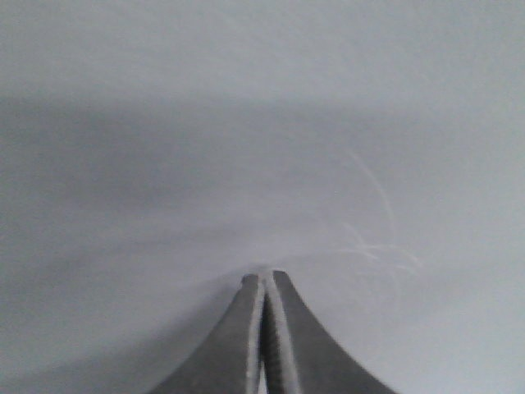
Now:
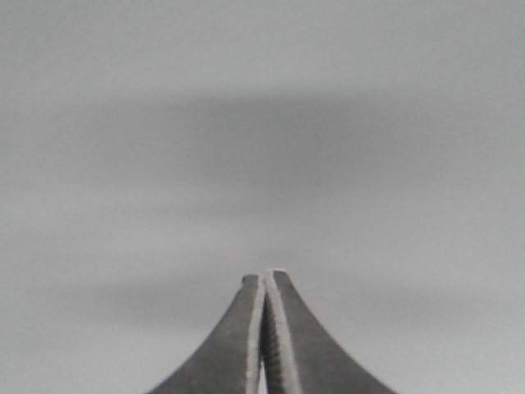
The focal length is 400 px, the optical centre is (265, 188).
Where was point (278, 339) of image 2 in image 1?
on the gripper
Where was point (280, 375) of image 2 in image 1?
on the gripper
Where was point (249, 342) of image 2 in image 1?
on the gripper
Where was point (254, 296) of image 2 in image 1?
on the gripper
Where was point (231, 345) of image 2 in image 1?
on the gripper
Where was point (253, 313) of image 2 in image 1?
on the gripper
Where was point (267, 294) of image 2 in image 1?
on the gripper
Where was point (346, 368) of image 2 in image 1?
on the gripper
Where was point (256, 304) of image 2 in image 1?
on the gripper
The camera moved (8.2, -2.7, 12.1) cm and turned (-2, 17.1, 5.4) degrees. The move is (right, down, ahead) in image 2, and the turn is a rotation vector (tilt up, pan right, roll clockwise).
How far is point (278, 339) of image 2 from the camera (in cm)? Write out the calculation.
Match in image 1: it moves with the camera, so can't triangulate
Depth ≈ 8.3 cm
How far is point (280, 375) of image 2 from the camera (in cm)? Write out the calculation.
Match in image 1: it moves with the camera, so can't triangulate
Depth ≈ 7.2 cm
